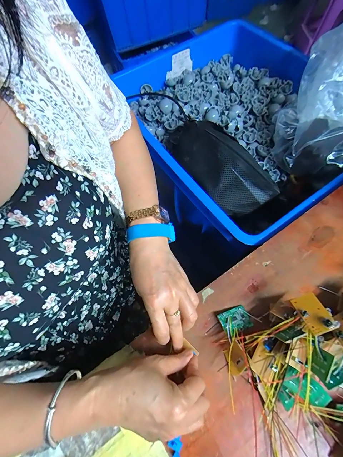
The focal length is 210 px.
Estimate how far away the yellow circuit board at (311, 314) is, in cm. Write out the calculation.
Opposite edges: (301, 295), (328, 332)
Real size ~ 5.5 cm
Size in pixels = sqrt((328 - 301)**2 + (332 - 295)**2) = 46 px
Depth = focal length * real size / size in pixels = 210 * 5.5 / 46 = 25.1 cm
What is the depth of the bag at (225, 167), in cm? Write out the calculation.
Opposite edges: (183, 124), (260, 205)
Real size ~ 23.6 cm
Size in pixels = sqrt((260 - 183)**2 + (205 - 124)**2) = 112 px
Depth = focal length * real size / size in pixels = 210 * 23.6 / 112 = 44.2 cm
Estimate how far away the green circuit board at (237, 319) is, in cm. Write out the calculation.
Opposite edges: (222, 327), (248, 314)
Real size ~ 4.2 cm
Size in pixels = sqrt((248 - 222)**2 + (327 - 314)**2) = 29 px
Depth = focal length * real size / size in pixels = 210 * 4.2 / 29 = 30.4 cm
